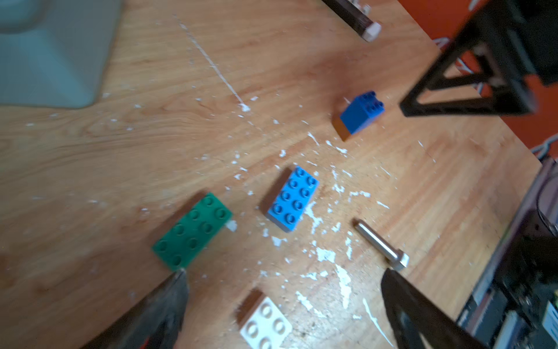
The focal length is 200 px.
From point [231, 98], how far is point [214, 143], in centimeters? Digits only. 6.9
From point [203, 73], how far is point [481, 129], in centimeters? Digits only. 54.0
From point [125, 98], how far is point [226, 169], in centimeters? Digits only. 13.6
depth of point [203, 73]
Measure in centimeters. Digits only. 26.2
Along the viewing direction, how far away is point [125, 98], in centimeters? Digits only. 21.9
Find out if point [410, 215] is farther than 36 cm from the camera No.
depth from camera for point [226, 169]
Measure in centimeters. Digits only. 22.3
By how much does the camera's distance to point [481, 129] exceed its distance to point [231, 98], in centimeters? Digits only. 14.5
